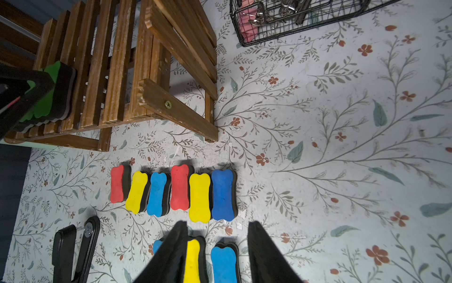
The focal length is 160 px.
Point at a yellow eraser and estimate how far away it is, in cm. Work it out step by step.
Position in the image: (200, 181)
Opposite edges: (190, 198), (209, 198)
Span in pixels = 209 - 190 = 19 px
True span: about 3.2 cm
Depth = focal length * true span / span in pixels = 160 * 3.2 / 19 = 26.9 cm
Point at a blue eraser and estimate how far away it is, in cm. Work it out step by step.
Position in the image: (223, 178)
Opposite edges: (213, 195), (235, 195)
Span in pixels = 235 - 213 = 22 px
True span: about 3.5 cm
Depth = focal length * true span / span in pixels = 160 * 3.5 / 22 = 25.5 cm
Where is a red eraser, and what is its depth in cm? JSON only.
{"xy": [181, 172], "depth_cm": 27.9}
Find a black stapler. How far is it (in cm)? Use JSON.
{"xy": [66, 235], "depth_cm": 30.2}
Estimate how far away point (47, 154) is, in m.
0.483
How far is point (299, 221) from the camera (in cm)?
21.8
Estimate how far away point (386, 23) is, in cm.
22.6
